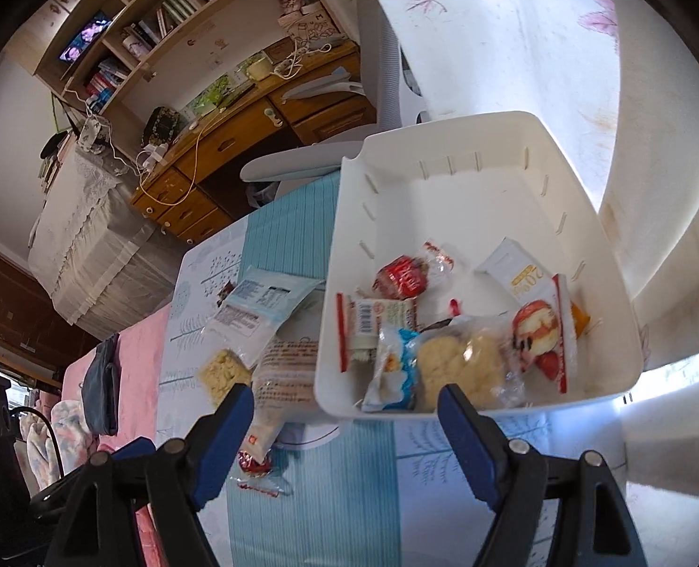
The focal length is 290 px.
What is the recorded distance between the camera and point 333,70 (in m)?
0.76

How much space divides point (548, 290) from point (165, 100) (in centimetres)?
178.8

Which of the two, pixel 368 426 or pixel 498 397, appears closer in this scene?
pixel 498 397

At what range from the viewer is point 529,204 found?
0.955 ft

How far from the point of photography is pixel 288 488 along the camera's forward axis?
253mm

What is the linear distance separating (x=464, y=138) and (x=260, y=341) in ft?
1.12

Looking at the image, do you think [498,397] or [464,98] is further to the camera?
[464,98]

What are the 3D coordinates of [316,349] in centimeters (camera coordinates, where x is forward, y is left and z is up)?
(27.1, 3.2, -6.3)

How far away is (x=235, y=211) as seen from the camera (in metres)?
1.32

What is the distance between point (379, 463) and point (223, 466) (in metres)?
0.21

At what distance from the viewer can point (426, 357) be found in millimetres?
216

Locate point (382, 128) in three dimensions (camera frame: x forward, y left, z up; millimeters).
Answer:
(480, -62, 291)

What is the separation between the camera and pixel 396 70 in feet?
1.20

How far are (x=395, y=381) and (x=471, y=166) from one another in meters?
0.29

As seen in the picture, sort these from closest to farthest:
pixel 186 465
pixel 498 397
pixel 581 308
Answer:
pixel 186 465, pixel 498 397, pixel 581 308

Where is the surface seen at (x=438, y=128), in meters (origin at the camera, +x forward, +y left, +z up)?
(0.302, -0.107, 0.190)

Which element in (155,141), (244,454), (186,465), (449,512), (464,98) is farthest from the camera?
(155,141)

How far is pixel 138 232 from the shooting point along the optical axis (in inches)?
46.23

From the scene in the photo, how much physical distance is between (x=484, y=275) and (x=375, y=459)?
8.50 inches

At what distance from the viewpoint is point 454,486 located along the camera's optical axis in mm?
196

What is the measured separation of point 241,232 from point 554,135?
50.7 centimetres

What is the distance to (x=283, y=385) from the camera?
252 millimetres

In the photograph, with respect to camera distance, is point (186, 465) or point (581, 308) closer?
point (186, 465)
